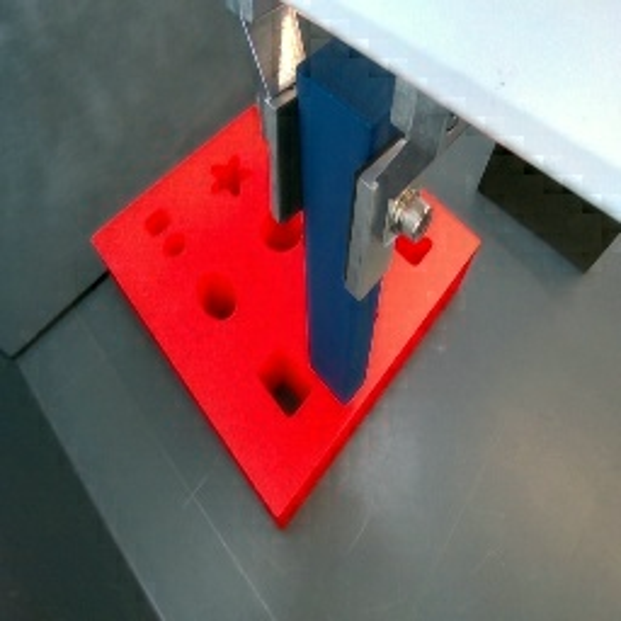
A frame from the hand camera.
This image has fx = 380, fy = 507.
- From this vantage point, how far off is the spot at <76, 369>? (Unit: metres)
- 0.321 m
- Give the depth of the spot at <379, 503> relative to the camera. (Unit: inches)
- 11.1 in
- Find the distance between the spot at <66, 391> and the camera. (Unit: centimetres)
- 31.3 cm
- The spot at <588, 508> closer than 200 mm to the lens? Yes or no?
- No
